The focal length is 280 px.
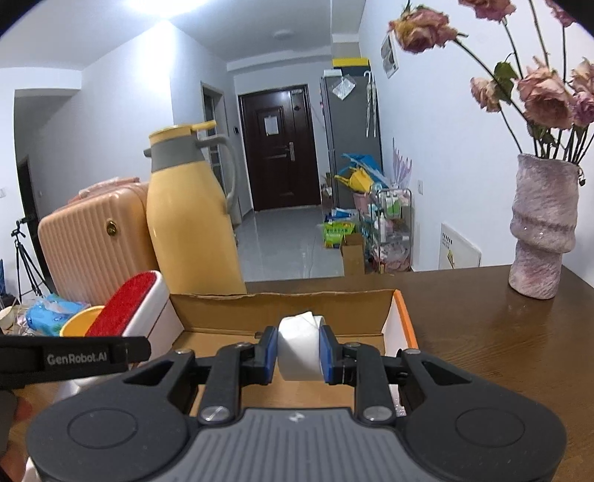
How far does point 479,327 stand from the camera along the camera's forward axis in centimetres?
33.0

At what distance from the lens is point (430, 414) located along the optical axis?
53 mm

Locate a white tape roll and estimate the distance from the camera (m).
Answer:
(299, 350), 0.138 m

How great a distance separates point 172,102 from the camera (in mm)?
2190

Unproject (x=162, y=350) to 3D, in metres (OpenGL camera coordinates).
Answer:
(-0.197, -0.120, -0.354)

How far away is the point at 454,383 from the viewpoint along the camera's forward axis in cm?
6.9

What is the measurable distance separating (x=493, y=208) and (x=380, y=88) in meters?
2.029

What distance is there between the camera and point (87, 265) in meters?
0.416

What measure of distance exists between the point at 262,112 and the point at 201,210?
177.99 inches

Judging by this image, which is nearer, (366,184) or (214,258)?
(214,258)

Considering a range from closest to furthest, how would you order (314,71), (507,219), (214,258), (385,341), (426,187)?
(385,341)
(214,258)
(507,219)
(426,187)
(314,71)

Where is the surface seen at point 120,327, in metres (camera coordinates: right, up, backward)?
(-0.130, -0.044, -0.168)

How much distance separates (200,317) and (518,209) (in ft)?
1.799

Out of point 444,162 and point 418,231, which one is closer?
point 444,162

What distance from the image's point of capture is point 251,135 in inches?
168.82

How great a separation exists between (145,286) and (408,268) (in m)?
2.057

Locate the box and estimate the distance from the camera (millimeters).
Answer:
(282, 306), 361 millimeters

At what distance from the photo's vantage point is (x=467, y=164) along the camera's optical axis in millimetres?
952

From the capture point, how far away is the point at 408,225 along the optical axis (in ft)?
6.163
